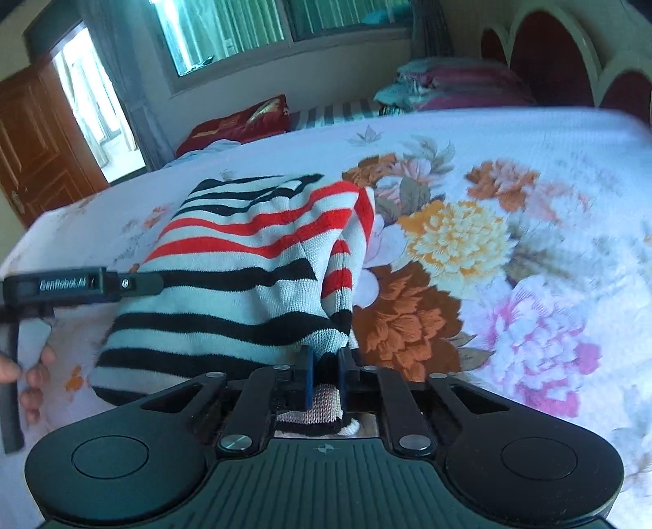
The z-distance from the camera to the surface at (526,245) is 9.4 in.
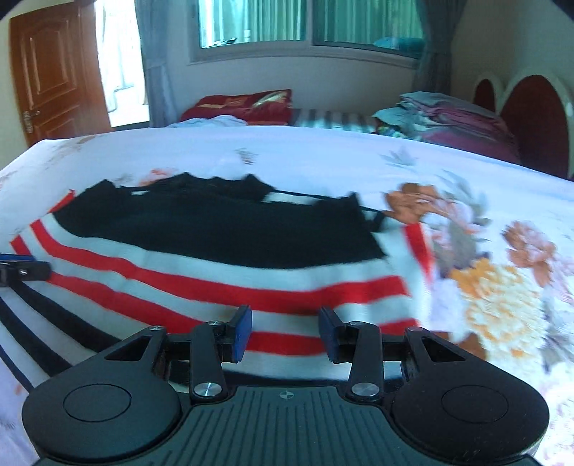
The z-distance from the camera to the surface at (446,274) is 8.3 in.
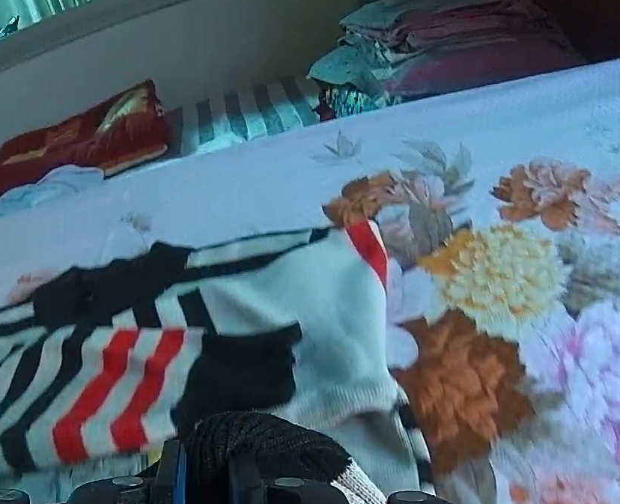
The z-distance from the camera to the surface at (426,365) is 13.7 in.
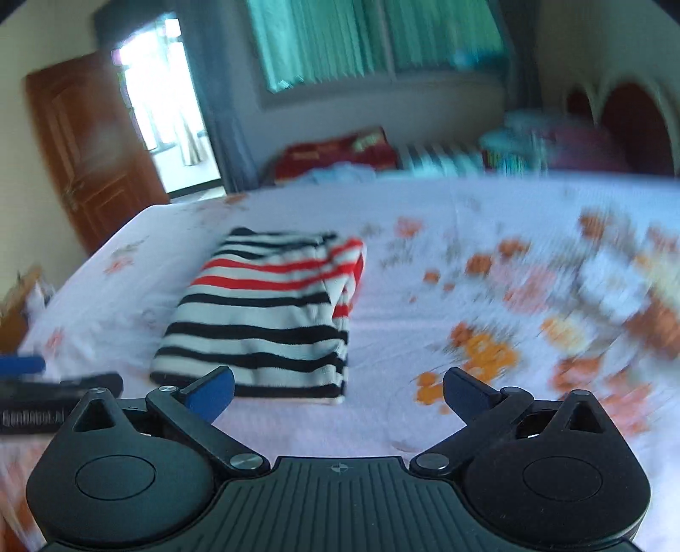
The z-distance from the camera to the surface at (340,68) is 67.0 in.
